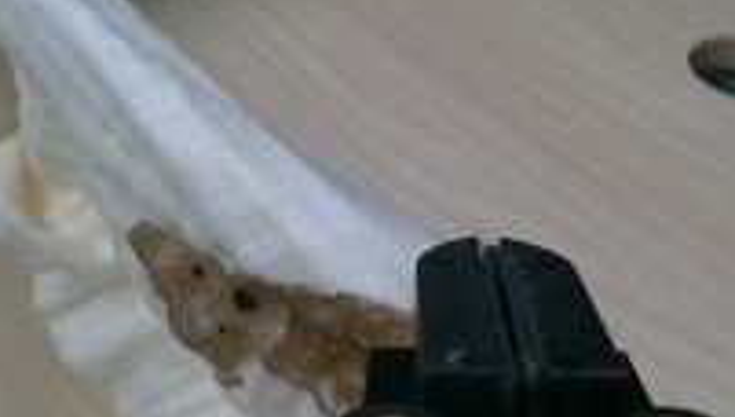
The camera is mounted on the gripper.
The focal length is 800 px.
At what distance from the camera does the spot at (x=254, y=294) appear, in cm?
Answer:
Roughly 13.1 centimeters
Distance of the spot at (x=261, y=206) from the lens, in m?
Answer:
Roughly 0.124 meters
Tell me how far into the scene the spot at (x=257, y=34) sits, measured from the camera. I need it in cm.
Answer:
Roughly 40.3 centimeters
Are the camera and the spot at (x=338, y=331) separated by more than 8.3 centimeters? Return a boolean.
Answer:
True
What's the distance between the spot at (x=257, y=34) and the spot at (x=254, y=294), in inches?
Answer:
Roughly 11.5 inches
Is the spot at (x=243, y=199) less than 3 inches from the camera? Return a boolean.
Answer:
False
